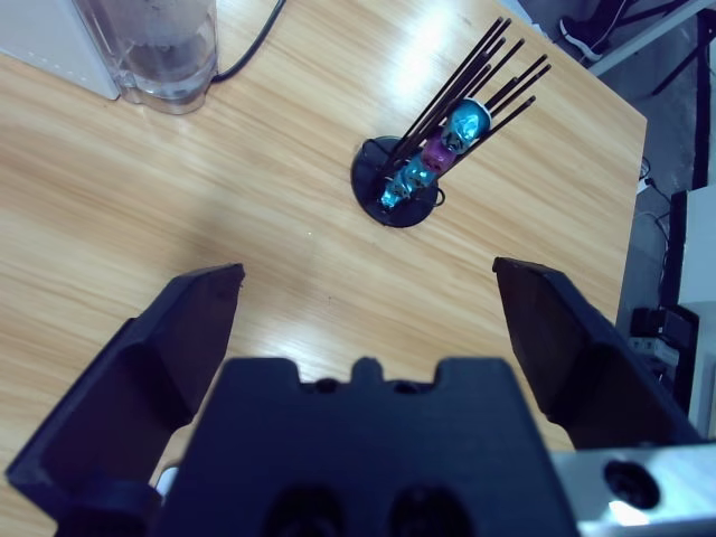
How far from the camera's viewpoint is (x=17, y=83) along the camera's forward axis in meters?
0.280

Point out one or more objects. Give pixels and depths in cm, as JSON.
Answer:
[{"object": "stand", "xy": [420, 169], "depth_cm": 29.3}]

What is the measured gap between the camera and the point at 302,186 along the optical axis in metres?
0.359

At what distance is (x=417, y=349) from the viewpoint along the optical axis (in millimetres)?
384

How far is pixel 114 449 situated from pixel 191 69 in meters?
0.320

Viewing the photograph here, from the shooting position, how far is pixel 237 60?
0.351 meters

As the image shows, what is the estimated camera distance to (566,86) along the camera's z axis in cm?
51.8

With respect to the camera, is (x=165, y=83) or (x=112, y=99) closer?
(x=165, y=83)

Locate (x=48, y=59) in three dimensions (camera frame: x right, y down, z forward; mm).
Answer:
(-272, -192, 269)

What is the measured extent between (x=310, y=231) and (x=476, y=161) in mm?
248

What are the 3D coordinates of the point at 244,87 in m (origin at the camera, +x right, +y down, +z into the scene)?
(-0.129, -0.207, 0.350)

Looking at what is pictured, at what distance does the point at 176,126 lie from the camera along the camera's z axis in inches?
12.72

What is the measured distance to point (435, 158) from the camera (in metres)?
0.267

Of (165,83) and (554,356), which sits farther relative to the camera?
(165,83)

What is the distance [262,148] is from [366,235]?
143 millimetres

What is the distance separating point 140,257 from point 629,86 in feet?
8.414

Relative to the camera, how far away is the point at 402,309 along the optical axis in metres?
0.382

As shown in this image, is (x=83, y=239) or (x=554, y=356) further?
(x=83, y=239)
